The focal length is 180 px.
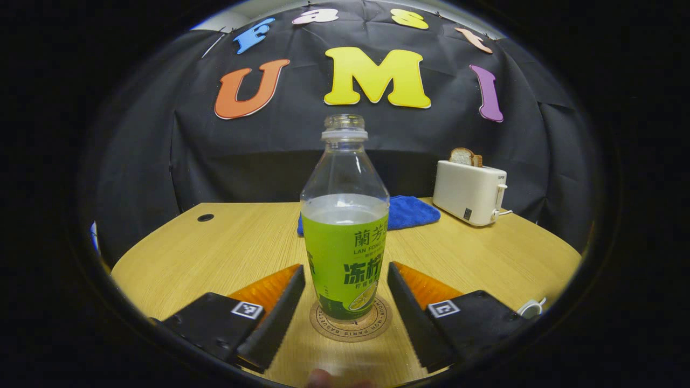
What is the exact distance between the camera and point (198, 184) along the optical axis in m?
0.472

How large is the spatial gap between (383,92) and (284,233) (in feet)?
1.611

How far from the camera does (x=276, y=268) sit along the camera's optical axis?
0.721 ft

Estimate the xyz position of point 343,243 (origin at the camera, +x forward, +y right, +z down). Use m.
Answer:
(0.095, -0.001, 0.029)

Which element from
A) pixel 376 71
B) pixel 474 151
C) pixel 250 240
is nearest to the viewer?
pixel 250 240

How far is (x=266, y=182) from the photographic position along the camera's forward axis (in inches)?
18.67

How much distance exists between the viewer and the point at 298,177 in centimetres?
47.0

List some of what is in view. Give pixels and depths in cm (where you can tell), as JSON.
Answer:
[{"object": "round cork coaster", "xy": [350, 323], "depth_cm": 12.5}, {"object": "clear water bottle", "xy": [345, 237]}]

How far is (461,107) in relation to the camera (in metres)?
0.409

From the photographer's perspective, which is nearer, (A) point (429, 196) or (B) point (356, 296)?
(B) point (356, 296)

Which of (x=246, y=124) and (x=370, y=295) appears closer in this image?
(x=370, y=295)

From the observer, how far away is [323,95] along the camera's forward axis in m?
0.403

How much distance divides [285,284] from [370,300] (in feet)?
0.244

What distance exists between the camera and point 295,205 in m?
0.482

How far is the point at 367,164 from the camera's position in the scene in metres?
0.104

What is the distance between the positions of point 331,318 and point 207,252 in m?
0.257

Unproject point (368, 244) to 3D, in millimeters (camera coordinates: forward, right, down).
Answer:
(99, 14, 32)

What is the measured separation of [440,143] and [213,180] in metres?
0.765
